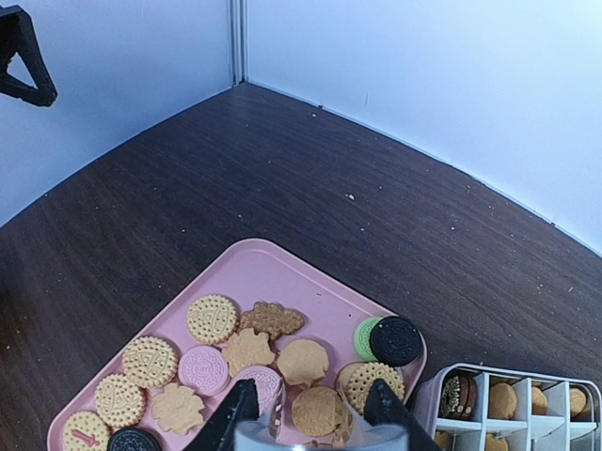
**Approach-axis distance from fingertips to the pink tray at pixel (x=256, y=270), please. (Unit: inches)**
8.2 inches.

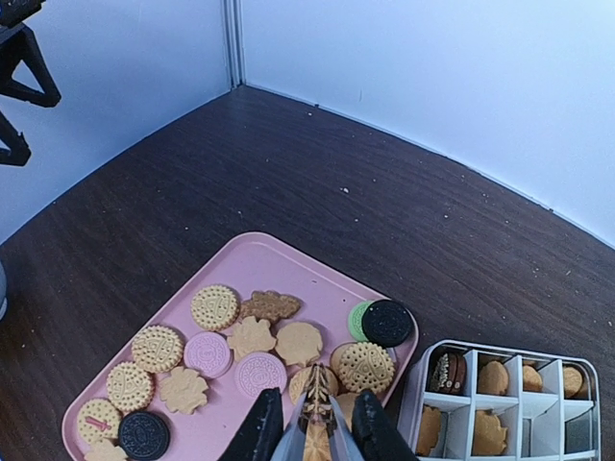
**Approach-axis distance from fingertips to the pink tray at pixel (x=255, y=261), please. (Unit: inches)**
9.4 inches.

